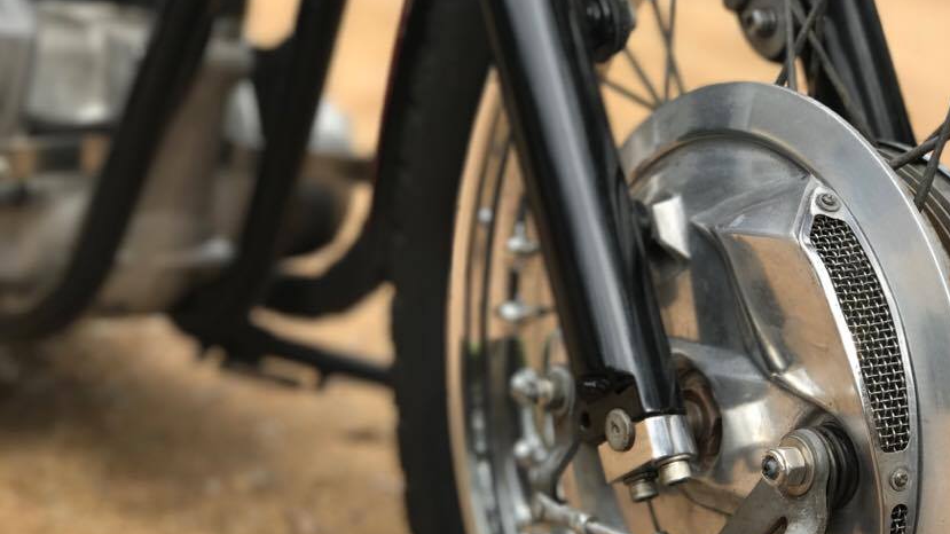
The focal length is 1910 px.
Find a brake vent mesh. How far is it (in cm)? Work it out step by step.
Location: (868, 328)
Endpoints: (831, 218), (904, 447)
Size in the image = sqrt((904 - 831)^2 + (447 - 218)^2) = 240 px
True size ≈ 8.2 cm
Depth = focal length * true size / size in the image = 1910 * 8.2 / 240 = 65.3 cm
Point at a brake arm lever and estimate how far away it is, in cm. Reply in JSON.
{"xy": [768, 517], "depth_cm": 66.4}
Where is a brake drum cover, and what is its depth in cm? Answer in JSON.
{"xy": [784, 362], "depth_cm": 67.6}
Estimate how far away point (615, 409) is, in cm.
69.1
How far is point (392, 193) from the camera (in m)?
0.876
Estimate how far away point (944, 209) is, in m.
0.667
